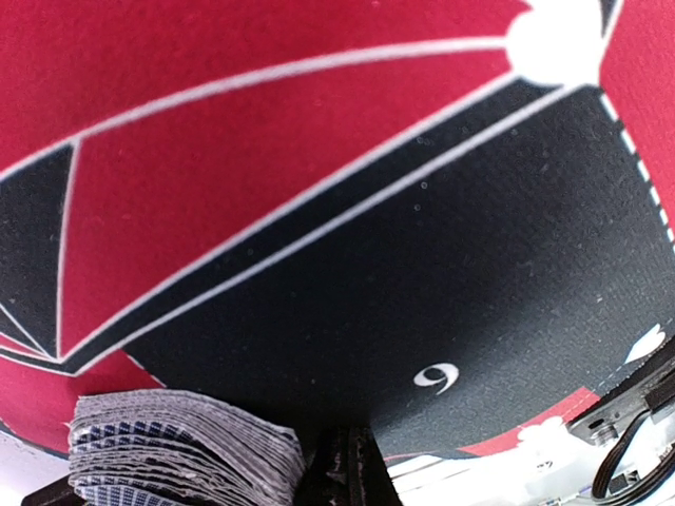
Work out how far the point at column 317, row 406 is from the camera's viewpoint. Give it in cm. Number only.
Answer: 7.6
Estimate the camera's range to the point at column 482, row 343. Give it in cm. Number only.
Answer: 6.5
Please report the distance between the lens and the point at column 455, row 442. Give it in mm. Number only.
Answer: 100
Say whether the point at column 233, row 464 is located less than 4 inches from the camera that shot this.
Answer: Yes.
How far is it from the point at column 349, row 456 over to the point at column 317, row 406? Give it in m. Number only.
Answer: 0.015
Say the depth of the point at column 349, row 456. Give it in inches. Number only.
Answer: 2.9
